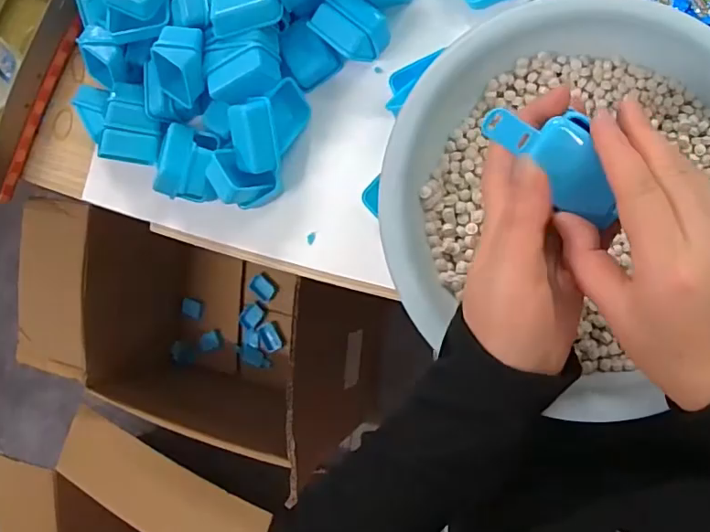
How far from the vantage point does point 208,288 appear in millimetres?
1273

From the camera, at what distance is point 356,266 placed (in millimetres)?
439

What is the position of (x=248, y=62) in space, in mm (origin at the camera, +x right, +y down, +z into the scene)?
(-88, -147, 404)

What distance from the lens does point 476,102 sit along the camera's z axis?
1.218 ft

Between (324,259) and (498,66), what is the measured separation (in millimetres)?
197

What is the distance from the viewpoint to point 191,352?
1263 millimetres

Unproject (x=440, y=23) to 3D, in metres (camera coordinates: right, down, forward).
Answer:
(0.062, -0.198, 0.430)

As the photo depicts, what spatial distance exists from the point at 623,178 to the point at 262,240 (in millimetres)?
311

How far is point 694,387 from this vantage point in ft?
0.735

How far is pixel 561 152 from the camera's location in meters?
0.242

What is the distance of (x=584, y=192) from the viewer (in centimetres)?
24.7

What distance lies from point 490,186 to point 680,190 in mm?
90

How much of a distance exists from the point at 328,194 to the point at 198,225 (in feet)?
0.410

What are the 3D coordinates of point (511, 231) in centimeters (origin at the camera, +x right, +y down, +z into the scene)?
(6.8, -1.5, 23.8)

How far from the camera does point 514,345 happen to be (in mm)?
249

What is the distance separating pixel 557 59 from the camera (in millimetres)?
352
